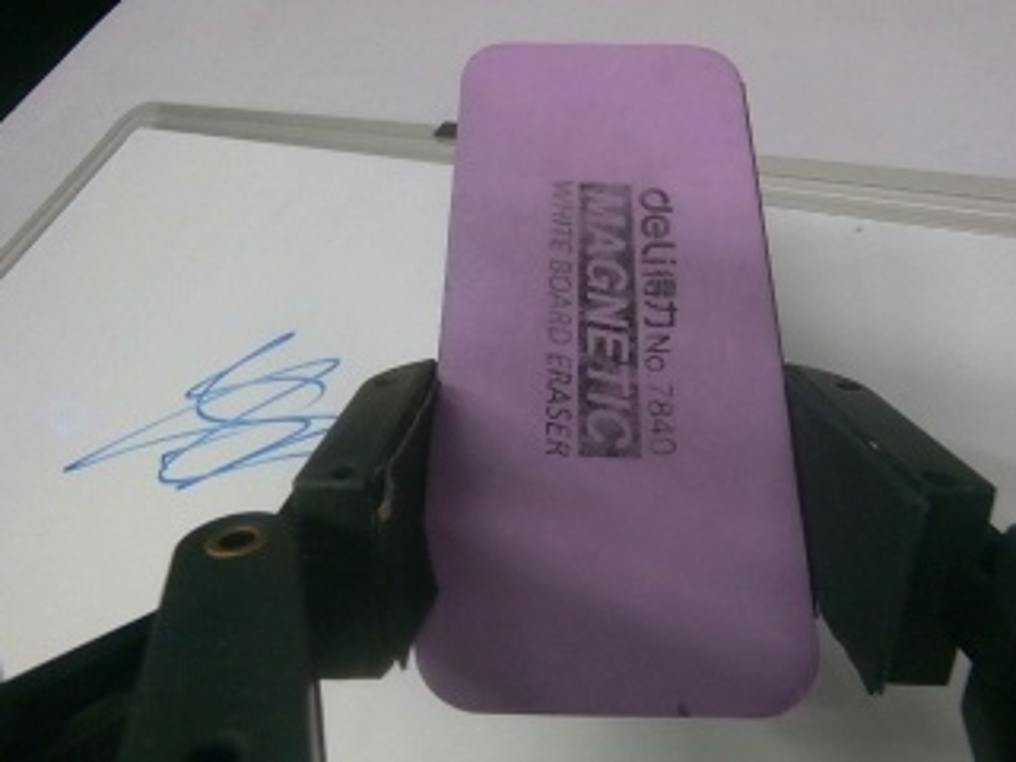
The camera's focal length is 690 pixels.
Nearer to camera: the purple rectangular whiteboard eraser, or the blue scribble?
the purple rectangular whiteboard eraser
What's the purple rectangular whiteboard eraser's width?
approx. 4.6 cm
